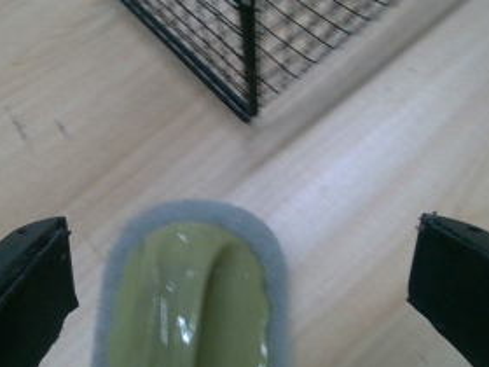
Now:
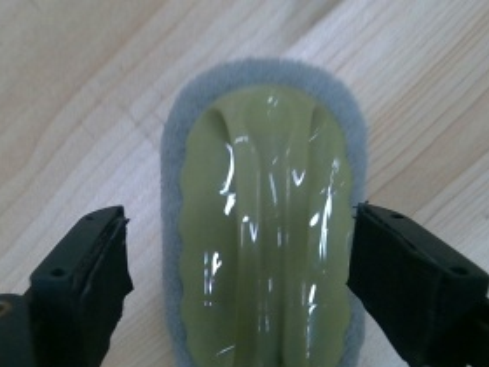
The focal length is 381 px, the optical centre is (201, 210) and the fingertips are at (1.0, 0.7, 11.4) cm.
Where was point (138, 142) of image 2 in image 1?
[95, 264]
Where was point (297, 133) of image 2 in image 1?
[197, 267]
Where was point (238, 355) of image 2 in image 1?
out of view
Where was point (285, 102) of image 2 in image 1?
[197, 238]
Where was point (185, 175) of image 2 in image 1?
[118, 298]
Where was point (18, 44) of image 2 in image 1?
[12, 179]
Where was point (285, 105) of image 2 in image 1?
[195, 242]
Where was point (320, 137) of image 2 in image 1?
[230, 270]
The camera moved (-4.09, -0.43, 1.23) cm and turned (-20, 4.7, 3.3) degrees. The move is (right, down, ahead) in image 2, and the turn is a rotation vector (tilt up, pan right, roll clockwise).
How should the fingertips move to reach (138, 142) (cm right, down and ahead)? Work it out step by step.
Same point in image 1: (95, 264)
Lens distortion: small
With the camera's turn undone = (95, 264) rotated by (20, -4.7, -3.3) degrees = (59, 136)
Shift in x = 59 − 138 = -79 px
Pixels from centre = 59 − 201 = -142 px
Depth = (focal length × move right − pixels from centre × move ahead) ÷ shift = (381 × (-4.09) − (-142) × 1.23) ÷ (-79) = (-1558.29 − (-174.66)) ÷ (-79) = -1383.63 ÷ (-79) = 17.5 cm
Right of the camera = (x − centre x) × depth ÷ focal length = (138 − 201) × 17.5 ÷ 381 = -2.9 cm
Down from the camera = (y − centre y) × depth ÷ focal length = (142 − 210) × 17.5 ÷ 381 = -3.1 cm
Offset = (right, down, depth) − fingertips = (-2.9, -3.1, 17.5) − (1.0, 0.7, 11.4) = (-3.9, -3.8, 6.1) cm
Between the fingers? no
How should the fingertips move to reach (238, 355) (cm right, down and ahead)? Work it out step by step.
Same point in image 1: out of view, so can't triangulate
Depth by eye ≈ 13.3 cm
Right of the camera = (x − centre x) × depth ÷ focal length = (238 − 201) × 13.3 ÷ 381 = 1.3 cm
Down from the camera = (y − centre y) × depth ÷ focal length = (355 − 210) × 13.3 ÷ 381 = 5.1 cm
Offset = (right, down, depth) − fingertips = (1.3, 5.1, 13.3) − (1.0, 0.7, 11.4) = (0.3, 4.4, 1.9) cm
Between the fingers? no
